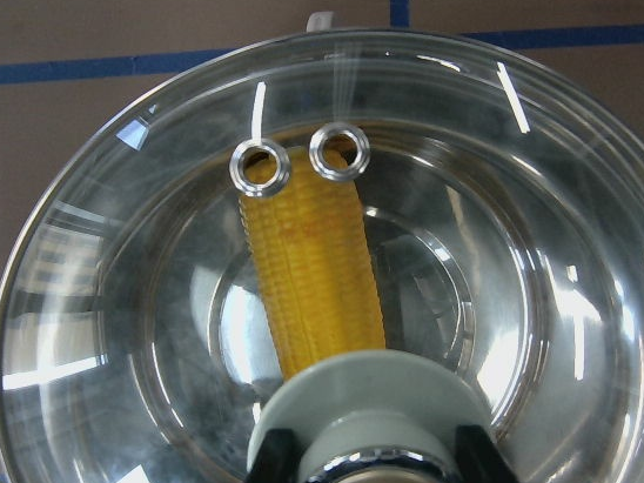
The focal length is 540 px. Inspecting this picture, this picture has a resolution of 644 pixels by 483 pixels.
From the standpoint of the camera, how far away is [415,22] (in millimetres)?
289

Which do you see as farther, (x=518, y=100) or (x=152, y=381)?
(x=152, y=381)

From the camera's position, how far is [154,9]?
28.6cm

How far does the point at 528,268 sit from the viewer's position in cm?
25.8

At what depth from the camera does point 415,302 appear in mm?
282

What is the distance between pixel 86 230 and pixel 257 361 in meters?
0.132

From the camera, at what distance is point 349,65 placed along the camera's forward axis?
0.183m

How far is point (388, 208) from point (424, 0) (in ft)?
0.372

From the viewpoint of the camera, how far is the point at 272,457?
13.5 centimetres

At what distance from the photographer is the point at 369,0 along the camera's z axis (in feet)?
0.940

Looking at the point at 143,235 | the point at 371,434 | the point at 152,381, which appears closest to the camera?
the point at 371,434

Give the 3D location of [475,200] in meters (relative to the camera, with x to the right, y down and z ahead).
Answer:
(0.072, -0.019, 0.253)

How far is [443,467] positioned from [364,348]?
3.87 inches

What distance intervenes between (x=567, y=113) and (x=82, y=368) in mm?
190

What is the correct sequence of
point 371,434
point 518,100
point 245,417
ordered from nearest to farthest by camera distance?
1. point 371,434
2. point 518,100
3. point 245,417

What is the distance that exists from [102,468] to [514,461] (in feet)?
0.612

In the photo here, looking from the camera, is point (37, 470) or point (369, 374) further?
point (37, 470)

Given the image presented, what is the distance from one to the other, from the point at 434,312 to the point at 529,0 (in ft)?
0.567

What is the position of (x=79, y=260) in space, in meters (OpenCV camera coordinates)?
(-0.080, 0.006, 0.181)

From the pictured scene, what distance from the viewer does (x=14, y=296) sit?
169 millimetres

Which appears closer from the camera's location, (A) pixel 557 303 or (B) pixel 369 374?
(B) pixel 369 374

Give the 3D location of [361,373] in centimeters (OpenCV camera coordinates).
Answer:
(1.1, 3.7, 15.0)

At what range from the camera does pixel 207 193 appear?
0.214 meters
